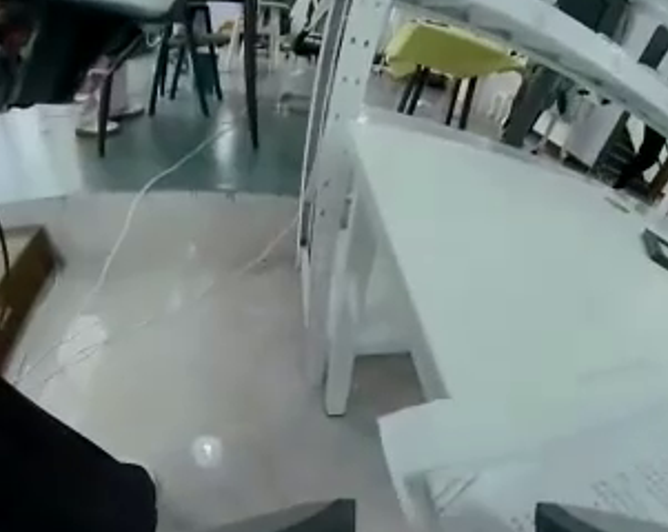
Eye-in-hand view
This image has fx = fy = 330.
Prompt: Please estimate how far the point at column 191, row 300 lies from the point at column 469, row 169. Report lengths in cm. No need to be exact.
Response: 101 cm

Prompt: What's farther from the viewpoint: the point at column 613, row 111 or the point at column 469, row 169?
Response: the point at column 613, row 111

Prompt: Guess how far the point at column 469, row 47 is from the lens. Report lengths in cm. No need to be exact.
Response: 175 cm

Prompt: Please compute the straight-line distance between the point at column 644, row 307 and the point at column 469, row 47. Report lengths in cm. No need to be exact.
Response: 208 cm

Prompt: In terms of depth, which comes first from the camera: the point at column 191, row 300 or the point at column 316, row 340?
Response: the point at column 316, row 340

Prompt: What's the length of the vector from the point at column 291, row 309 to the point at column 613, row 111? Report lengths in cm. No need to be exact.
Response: 363 cm

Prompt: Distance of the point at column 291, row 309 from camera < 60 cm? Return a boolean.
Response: false

